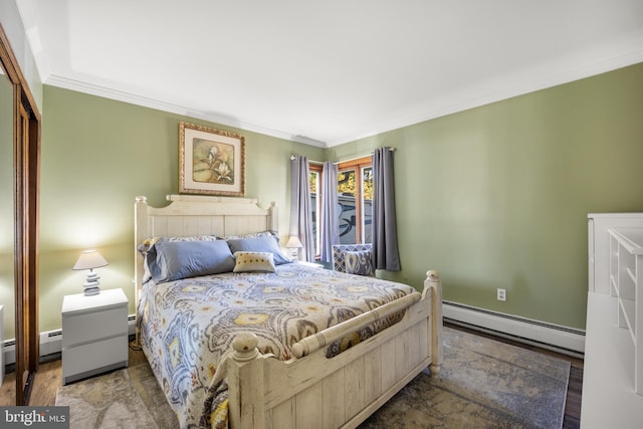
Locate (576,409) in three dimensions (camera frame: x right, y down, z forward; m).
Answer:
(1.57, 1.20, 1.76)

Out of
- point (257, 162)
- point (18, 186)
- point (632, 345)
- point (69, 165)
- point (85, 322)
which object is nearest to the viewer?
point (632, 345)

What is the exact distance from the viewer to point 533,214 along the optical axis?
2.66 m

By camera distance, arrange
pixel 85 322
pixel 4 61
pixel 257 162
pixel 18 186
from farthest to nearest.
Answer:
1. pixel 257 162
2. pixel 85 322
3. pixel 18 186
4. pixel 4 61

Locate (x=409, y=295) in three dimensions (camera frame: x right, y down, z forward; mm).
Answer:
(593, 549, 1923)

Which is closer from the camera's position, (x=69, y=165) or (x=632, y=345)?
(x=632, y=345)

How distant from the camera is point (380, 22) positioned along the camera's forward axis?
6.17 feet

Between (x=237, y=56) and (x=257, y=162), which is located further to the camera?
(x=257, y=162)

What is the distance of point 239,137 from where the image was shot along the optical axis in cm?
359

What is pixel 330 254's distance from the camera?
14.8 feet

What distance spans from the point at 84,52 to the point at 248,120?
1.71 meters

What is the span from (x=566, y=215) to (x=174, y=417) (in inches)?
132

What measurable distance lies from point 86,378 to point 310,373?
6.44 feet

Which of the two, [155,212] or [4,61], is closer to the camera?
[4,61]

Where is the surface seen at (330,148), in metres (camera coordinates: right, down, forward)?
(0.14, -1.08, 4.66)

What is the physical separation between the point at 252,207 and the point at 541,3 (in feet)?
10.4

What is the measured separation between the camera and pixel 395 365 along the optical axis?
1815 millimetres

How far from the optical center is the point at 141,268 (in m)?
2.76

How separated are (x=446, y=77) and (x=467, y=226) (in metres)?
1.53

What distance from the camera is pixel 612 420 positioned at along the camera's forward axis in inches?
28.0

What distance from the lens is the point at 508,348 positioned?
2559 millimetres

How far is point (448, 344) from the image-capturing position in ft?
8.71

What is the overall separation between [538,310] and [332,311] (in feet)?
7.29
